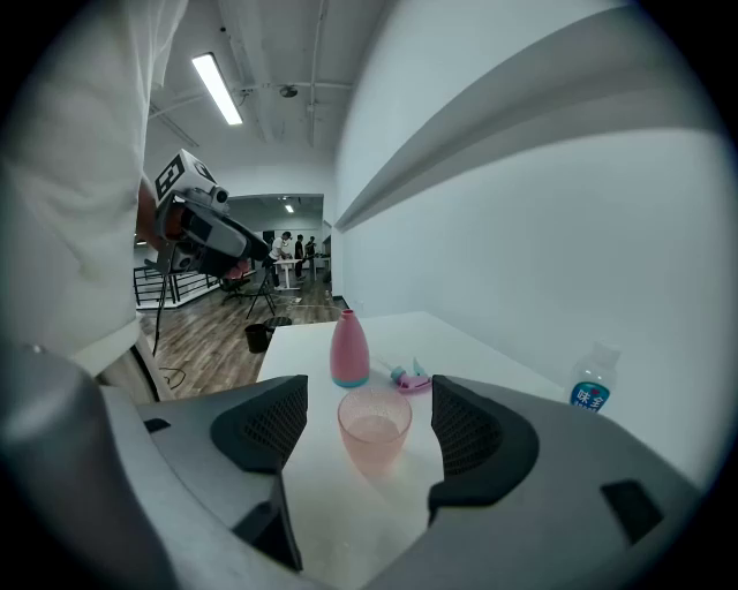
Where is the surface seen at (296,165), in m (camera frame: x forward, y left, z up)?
(2.975, 1.413, 2.623)

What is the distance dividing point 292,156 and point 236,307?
3347 mm

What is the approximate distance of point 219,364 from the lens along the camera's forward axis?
1.434 metres

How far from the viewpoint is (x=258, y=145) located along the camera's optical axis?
8.619 ft

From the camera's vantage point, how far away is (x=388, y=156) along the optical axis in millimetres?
770

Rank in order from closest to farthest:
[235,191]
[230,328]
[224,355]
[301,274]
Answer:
[224,355], [230,328], [235,191], [301,274]

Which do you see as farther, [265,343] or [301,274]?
[301,274]

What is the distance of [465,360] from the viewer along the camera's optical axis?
40.1cm

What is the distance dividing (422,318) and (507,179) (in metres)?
0.570

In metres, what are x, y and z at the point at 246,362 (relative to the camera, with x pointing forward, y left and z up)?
(1.548, 1.248, -0.718)

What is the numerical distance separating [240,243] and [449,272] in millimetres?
702

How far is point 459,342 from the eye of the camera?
48.6cm

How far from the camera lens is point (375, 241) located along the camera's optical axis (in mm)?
1575

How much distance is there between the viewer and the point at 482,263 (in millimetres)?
517

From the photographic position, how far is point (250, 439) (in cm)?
4.4

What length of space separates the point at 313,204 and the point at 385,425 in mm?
5720

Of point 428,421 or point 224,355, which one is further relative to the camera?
point 224,355
